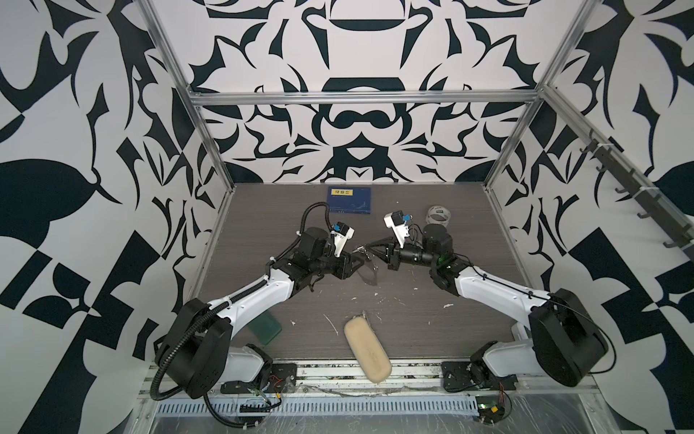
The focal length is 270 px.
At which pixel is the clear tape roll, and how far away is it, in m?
(435, 215), 1.122 m
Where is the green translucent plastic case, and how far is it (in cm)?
(266, 327), 83.1 cm
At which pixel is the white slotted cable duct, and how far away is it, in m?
(342, 405), 0.717 m
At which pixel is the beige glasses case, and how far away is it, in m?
(371, 350), 0.762 m
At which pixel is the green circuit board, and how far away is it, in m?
(488, 407), 0.722 m
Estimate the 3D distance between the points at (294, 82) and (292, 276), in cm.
66.2
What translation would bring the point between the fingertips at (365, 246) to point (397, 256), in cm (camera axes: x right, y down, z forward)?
7.4, 1.5, -7.8
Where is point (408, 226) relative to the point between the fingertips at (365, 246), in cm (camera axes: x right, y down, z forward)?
11.0, -5.8, -5.4
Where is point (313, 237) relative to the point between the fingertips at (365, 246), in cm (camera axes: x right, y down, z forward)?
-13.1, -3.7, -12.8
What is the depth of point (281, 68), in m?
0.881
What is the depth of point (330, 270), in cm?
73.1
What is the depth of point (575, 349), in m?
0.431
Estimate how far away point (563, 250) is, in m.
0.856
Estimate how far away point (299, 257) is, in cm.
66.7
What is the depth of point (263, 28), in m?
0.797
